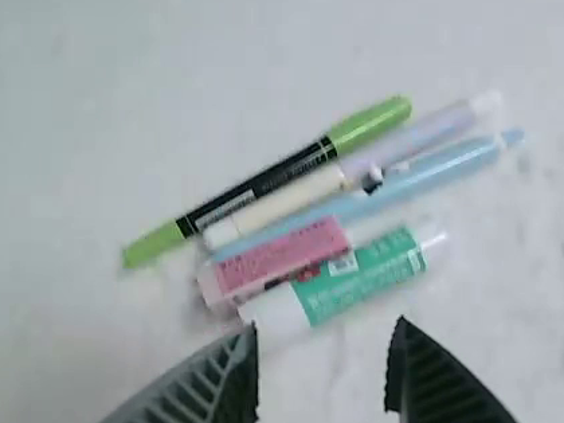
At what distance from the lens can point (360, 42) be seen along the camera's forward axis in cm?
31.4

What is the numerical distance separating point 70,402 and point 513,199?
192 mm

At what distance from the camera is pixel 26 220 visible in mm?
284

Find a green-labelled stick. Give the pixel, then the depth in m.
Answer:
(356, 278), 0.221 m

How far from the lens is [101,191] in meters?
0.286

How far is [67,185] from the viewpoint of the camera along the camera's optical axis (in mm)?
292

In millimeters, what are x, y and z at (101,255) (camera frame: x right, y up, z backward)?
(-78, -19, -263)

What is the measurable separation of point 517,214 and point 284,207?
0.312ft

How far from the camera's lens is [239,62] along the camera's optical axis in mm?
319

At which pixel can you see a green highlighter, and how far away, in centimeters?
(263, 183), 25.7 centimeters

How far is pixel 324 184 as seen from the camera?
0.851ft

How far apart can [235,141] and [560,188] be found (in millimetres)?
144

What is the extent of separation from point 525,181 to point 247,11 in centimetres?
17.9

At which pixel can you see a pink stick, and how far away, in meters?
(273, 262), 0.233 meters

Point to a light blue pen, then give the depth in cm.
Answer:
(423, 171), 25.4 cm

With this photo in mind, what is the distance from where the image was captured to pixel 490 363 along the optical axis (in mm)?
214

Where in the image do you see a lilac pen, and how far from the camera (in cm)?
(430, 128), 26.6 cm

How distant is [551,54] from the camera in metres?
0.293

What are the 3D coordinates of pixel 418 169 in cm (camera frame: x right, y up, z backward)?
(5.8, 1.8, -25.6)

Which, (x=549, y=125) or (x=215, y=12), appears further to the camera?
(x=215, y=12)

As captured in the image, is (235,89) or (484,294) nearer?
(484,294)
